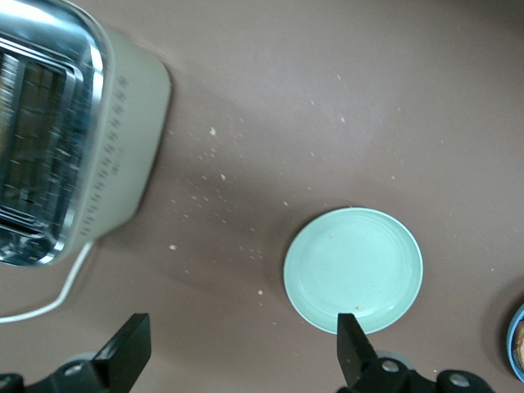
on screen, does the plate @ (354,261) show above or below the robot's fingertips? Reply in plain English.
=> The plate @ (354,261) appears above the robot's fingertips in the shot.
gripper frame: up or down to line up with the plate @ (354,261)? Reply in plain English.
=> The gripper should go down.
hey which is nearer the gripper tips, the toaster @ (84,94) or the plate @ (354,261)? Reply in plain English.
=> Pretty sure it's the toaster.
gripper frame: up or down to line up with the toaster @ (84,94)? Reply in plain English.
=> Move the gripper up.
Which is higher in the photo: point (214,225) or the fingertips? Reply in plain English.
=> Point (214,225) is higher in the photo.
